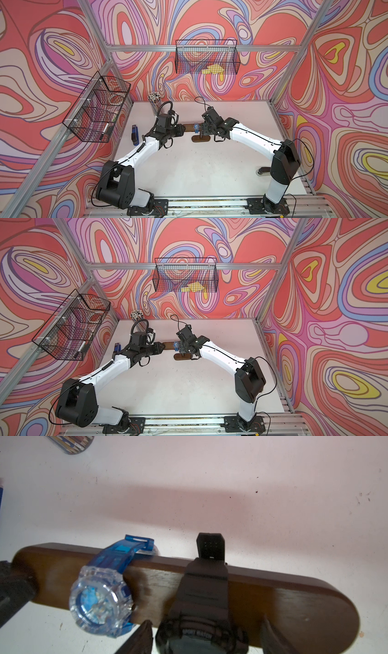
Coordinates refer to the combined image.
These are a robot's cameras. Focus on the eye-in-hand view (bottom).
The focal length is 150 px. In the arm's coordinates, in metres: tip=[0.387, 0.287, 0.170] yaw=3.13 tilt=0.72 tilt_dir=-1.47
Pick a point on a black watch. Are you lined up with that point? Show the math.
Black watch: at (200, 646)
Where the gripper would land if lowered straight down: (208, 628)
Gap right in the picture ≈ -0.003 m
Gap up in the picture ≈ -0.003 m
Picture right, in the arm's axes = (cos(yaw), sin(yaw)) = (cos(3.13), sin(3.13)) = (-1.000, 0.012)
Picture up, in the arm's axes = (-sin(yaw), cos(yaw)) = (-0.012, -1.000)
Move = gap right · picture right + gap up · picture up = -0.003 · (-1.000, 0.012) + (-0.003) · (-0.012, -1.000) = (0.003, 0.003) m
Goal = tip + move = (0.387, 0.287) + (0.003, 0.003) = (0.390, 0.290) m
Length of the move = √(0.003² + 0.003²) = 0.004 m
Lined up (within 0.02 m)? 0.004 < 0.02, so yes
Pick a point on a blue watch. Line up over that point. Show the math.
Blue watch: at (99, 605)
Where the gripper would land if lowered straight down: (208, 628)
Gap right in the picture ≈ -0.065 m
Gap up in the picture ≈ 0.013 m
Picture right, in the arm's axes = (cos(yaw), sin(yaw)) = (cos(3.13), sin(3.13)) = (-1.000, 0.012)
Picture up, in the arm's axes = (-sin(yaw), cos(yaw)) = (-0.012, -1.000)
Move = gap right · picture right + gap up · picture up = -0.065 · (-1.000, 0.012) + 0.013 · (-0.012, -1.000) = (0.065, -0.014) m
Goal = tip + move = (0.387, 0.287) + (0.065, -0.014) = (0.452, 0.273) m
Length of the move = √(0.065² + (-0.014)²) = 0.066 m
Already lined up (within 0.02 m)? 0.066 ≥ 0.02, so no
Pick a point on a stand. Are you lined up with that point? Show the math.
Stand: at (292, 605)
Where the gripper would land if lowered straight down: (208, 628)
Gap right in the picture ≈ 0.050 m
Gap up in the picture ≈ 0.015 m
Picture right, in the arm's axes = (cos(yaw), sin(yaw)) = (cos(3.13), sin(3.13)) = (-1.000, 0.012)
Picture up, in the arm's axes = (-sin(yaw), cos(yaw)) = (-0.012, -1.000)
Move = gap right · picture right + gap up · picture up = 0.050 · (-1.000, 0.012) + 0.015 · (-0.012, -1.000) = (-0.050, -0.014) m
Goal = tip + move = (0.387, 0.287) + (-0.050, -0.014) = (0.337, 0.273) m
Length of the move = √((-0.050)² + (-0.014)²) = 0.052 m
Lined up (within 0.02 m)? 0.052 ≥ 0.02, so no
